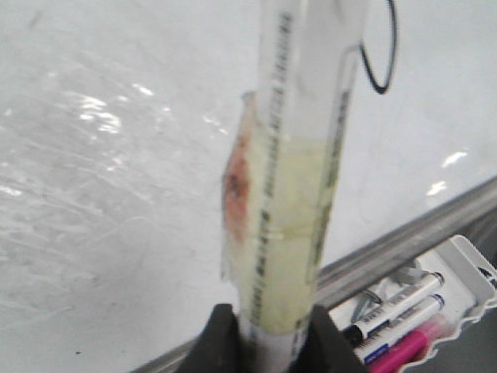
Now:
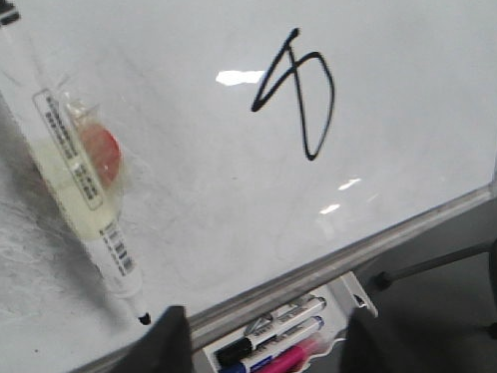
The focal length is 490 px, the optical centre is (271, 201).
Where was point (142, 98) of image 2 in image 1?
[148, 32]
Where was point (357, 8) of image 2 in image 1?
out of view
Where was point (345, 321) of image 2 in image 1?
[471, 298]
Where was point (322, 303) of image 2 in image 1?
[439, 279]
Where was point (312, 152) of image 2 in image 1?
[381, 84]
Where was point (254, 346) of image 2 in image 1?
[365, 334]
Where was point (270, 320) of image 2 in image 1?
[380, 304]
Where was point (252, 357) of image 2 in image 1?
[365, 347]
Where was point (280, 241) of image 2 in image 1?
[363, 198]
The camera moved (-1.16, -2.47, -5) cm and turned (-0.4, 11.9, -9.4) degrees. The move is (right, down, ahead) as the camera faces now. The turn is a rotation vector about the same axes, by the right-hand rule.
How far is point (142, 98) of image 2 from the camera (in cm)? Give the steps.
Match in image 1: (148, 32)
Lens distortion: small
Corrected for the turn = (148, 32) rotated by (0.4, -11.9, 9.4) degrees = (65, -12)
Disparity in y = -12 - 98 = -110 px
Pixels from centre = -12 - 201 = -213 px
Depth = (focal length × move down - pixels from centre × move ahead) / disparity = (490 × (-2.47) - (-213) × (-5)) / (-110) = (-1210.3 - 1065) / (-110) = -2275.3 / (-110) = 20.7 cm
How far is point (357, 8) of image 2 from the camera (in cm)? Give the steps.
Match in image 1: out of view, so can't triangulate
Estimated depth ≈ 29.8 cm
